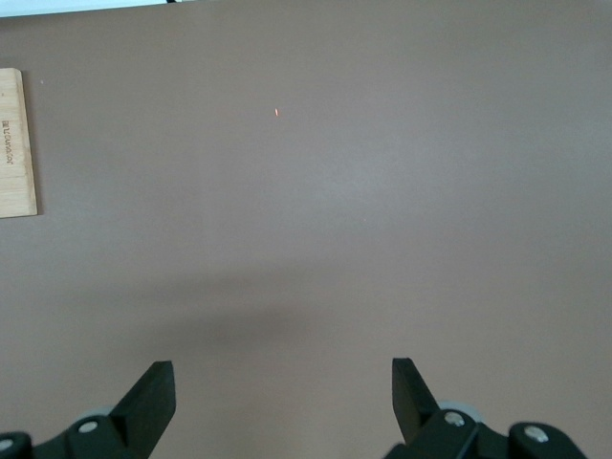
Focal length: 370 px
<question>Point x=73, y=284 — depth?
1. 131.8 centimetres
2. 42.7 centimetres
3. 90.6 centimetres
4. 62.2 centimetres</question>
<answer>4</answer>
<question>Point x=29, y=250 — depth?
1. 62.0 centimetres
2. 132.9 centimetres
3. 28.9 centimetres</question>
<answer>1</answer>
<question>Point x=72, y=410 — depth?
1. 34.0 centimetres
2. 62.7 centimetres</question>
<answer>2</answer>
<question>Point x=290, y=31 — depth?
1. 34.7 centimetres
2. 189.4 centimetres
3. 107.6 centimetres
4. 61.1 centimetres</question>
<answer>4</answer>
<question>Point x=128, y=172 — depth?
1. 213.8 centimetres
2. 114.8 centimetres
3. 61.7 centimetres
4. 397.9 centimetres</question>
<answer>3</answer>
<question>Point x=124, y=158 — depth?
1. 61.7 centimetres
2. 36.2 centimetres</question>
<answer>1</answer>
